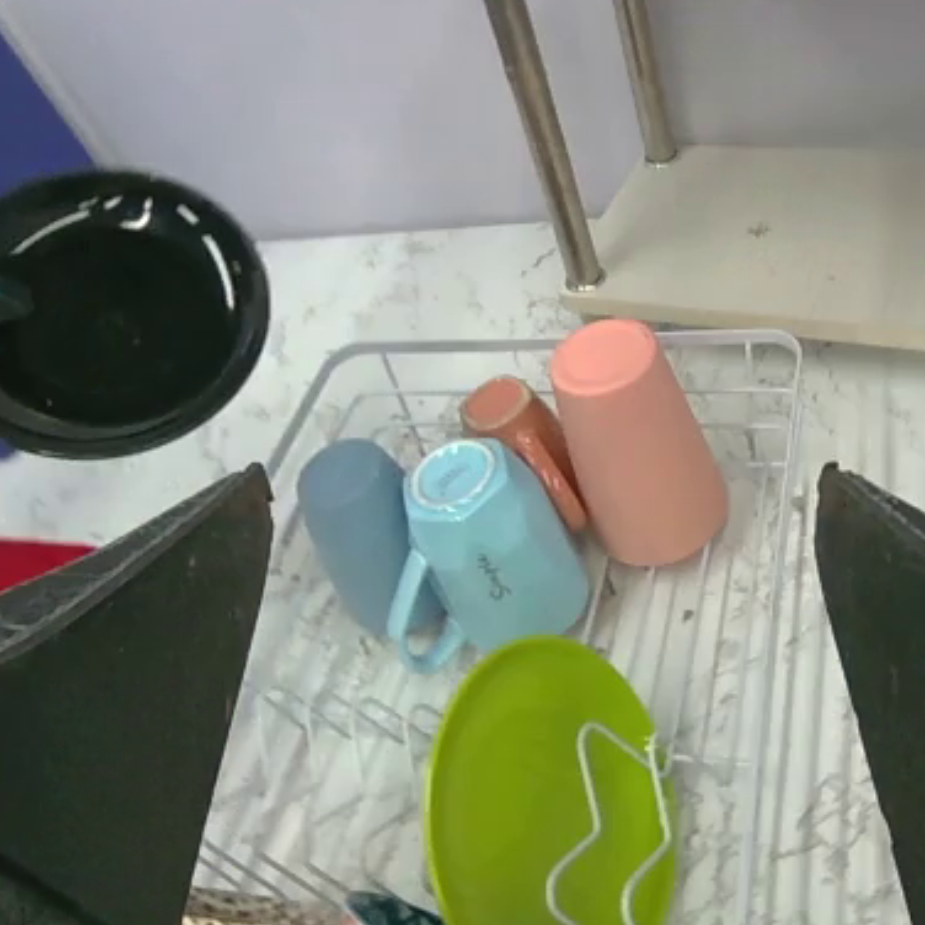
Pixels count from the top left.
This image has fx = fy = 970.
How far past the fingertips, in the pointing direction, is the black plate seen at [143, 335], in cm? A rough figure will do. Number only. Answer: 23
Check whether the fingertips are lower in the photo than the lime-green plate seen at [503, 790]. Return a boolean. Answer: false
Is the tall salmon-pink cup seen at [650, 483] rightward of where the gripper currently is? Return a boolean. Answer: true
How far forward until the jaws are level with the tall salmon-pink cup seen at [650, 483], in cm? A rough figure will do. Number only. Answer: 21
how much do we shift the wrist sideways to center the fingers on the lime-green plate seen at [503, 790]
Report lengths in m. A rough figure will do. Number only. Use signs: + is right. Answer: -0.02
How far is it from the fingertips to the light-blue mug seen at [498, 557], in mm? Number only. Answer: 353
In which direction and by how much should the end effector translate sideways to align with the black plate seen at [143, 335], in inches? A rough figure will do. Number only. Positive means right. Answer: -8
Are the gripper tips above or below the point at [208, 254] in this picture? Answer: below
